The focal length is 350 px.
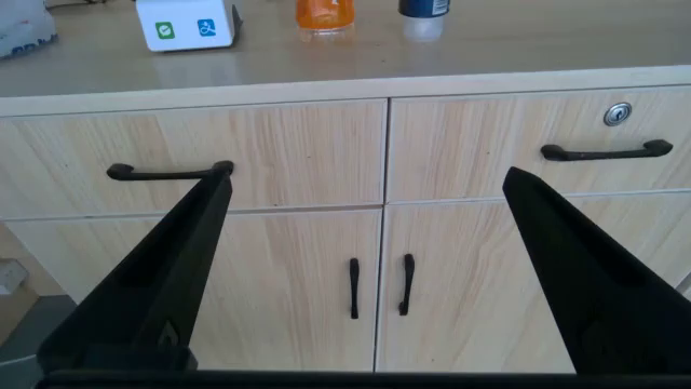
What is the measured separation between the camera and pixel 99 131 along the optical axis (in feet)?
0.936

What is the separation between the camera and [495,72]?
0.281m

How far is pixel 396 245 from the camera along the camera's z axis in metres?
0.406

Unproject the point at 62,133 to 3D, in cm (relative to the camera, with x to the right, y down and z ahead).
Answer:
(-23.1, -5.0, 28.6)

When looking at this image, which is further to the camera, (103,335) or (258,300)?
(258,300)

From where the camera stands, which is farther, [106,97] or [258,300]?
[258,300]

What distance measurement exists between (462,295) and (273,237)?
27.9 centimetres

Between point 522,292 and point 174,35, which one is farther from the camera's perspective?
point 522,292

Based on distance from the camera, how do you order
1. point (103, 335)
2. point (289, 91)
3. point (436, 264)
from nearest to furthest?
point (103, 335), point (289, 91), point (436, 264)

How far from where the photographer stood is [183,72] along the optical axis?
0.995 feet

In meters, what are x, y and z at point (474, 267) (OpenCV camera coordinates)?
(0.166, 0.093, 0.447)

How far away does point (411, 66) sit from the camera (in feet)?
0.963

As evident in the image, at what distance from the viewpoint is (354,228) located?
0.382m

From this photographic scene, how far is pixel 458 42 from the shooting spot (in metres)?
0.335

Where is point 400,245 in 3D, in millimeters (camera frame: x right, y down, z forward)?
(64, 60, 407)

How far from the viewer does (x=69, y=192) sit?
333 millimetres

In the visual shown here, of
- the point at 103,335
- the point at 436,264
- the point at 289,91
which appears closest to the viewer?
the point at 103,335

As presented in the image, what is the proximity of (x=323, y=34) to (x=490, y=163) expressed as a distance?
21.2 cm

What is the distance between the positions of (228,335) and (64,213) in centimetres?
28.8

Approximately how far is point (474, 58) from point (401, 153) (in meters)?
0.103

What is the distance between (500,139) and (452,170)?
49mm

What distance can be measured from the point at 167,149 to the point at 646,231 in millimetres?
546

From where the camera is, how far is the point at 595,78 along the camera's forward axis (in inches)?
11.04
